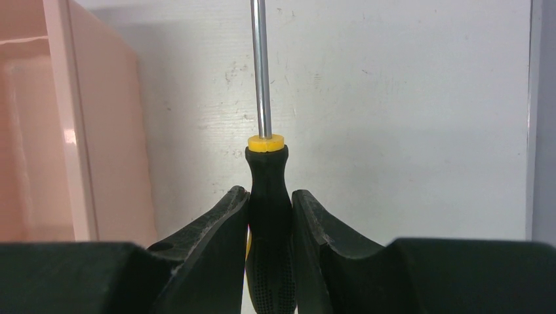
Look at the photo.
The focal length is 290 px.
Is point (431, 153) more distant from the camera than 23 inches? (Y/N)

N.

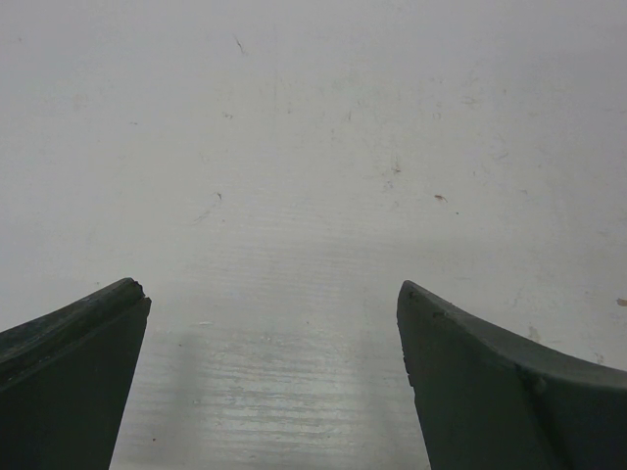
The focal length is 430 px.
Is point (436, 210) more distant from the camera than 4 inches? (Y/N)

Y.

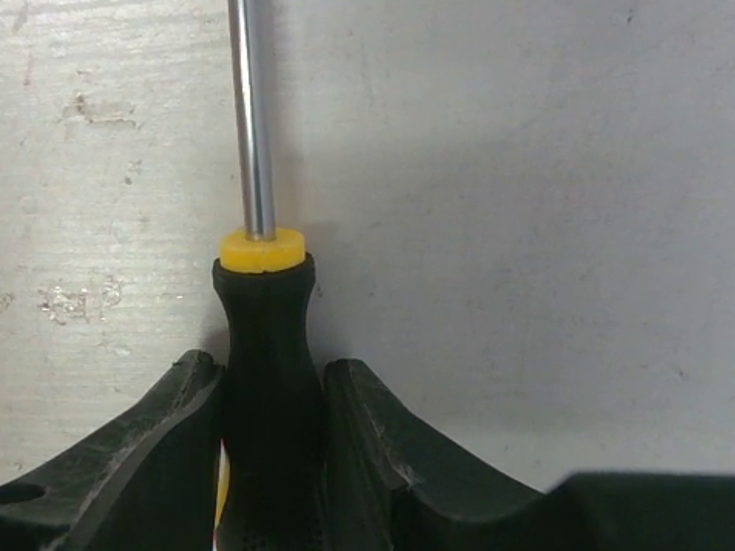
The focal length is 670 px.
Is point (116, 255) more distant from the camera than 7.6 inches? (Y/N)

N.

